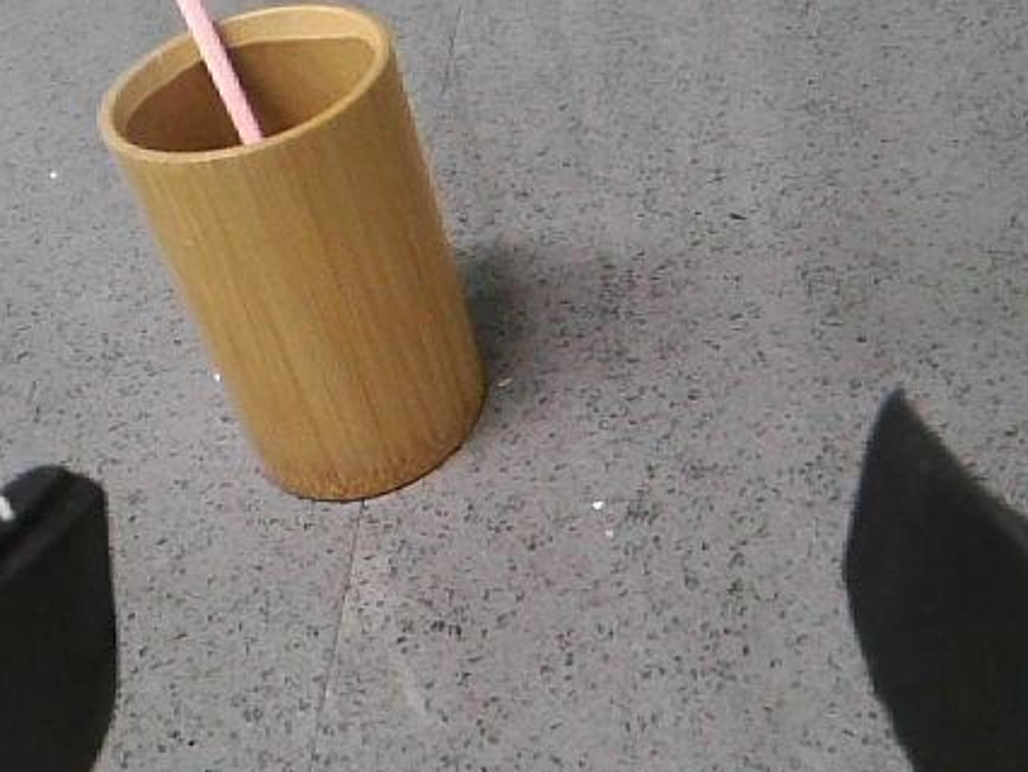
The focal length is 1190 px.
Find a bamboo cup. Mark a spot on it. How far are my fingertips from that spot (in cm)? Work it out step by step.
Where the fingertips would meet: pixel (479, 544), depth ≈ 11.7 cm
Bamboo cup: pixel (302, 235), depth ≈ 30.8 cm
Forward = object depth - fingertip depth = 30.8 - 11.7 = 19.1 cm
Right of the fingertips ≈ -4.1 cm
Down from the fingertips ≈ -2.8 cm
Distance = √(forward² + right² + down²) = √(19.1² + (-4.1)² + (-2.8)²) = 19.7 cm
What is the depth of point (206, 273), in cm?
31.9
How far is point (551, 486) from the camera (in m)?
0.354
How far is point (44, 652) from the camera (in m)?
0.100
